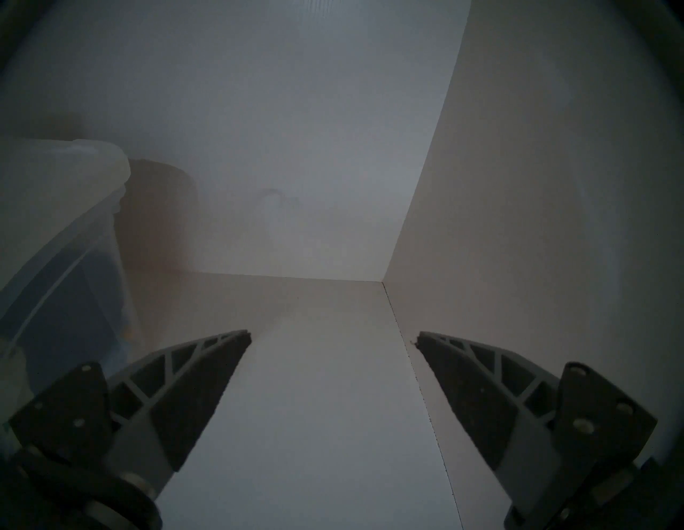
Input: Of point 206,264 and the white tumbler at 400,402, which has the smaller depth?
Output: This image doesn't seem to have a white tumbler in it.
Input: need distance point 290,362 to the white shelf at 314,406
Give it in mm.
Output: roughly 68 mm
